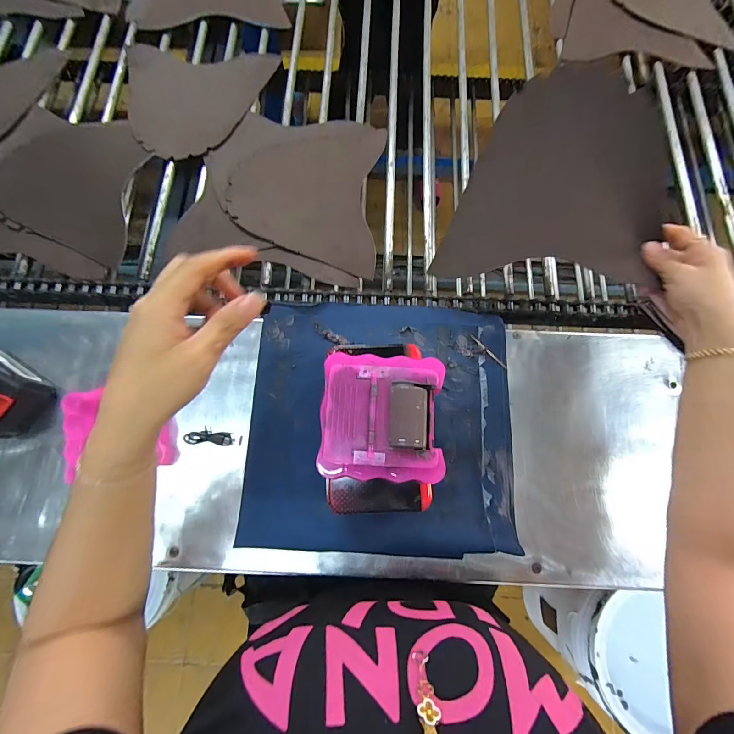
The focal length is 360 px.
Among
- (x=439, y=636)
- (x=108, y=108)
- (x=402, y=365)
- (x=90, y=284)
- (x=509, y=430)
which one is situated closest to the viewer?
(x=439, y=636)

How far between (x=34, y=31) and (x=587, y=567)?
1.170m

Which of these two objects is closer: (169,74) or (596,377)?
(596,377)

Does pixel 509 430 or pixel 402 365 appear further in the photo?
pixel 509 430

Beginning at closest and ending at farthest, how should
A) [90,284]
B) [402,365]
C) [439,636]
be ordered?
1. [439,636]
2. [402,365]
3. [90,284]

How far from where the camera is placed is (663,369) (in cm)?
45.2

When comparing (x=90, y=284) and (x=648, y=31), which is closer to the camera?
(x=90, y=284)

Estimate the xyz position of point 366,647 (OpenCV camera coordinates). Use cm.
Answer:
(0.0, 18.2, 23.1)

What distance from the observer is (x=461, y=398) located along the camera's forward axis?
43.7 centimetres

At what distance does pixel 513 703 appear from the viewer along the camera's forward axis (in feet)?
0.665

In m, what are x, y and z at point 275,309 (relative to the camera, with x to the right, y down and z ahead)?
(-0.119, -0.074, 0.460)

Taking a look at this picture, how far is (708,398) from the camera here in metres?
0.336

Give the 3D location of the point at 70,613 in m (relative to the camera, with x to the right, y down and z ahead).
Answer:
(-0.209, 0.174, 0.252)

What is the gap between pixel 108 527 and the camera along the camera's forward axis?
0.251 metres

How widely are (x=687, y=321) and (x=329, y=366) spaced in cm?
36.4

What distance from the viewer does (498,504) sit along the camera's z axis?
40.6 centimetres

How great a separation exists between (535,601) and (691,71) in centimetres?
117.6

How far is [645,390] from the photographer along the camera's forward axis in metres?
0.448

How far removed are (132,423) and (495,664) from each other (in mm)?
272

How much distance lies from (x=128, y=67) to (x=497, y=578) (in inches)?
36.89

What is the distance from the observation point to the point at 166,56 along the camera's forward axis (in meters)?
0.610

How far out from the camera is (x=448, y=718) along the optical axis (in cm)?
19.1

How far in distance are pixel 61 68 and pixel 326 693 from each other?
933 mm
